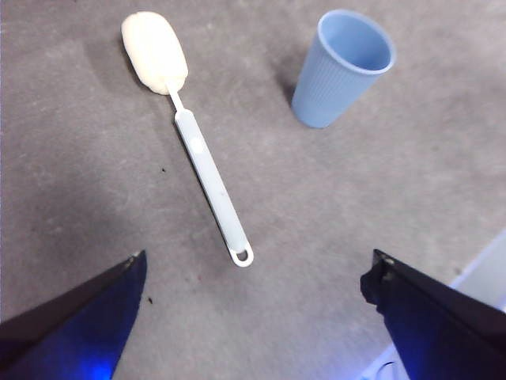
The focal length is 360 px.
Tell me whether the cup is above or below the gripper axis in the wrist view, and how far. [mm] 76 up
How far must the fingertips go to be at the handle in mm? 216
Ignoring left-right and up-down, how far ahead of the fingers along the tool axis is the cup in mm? 309
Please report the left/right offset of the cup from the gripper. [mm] 102 to the right
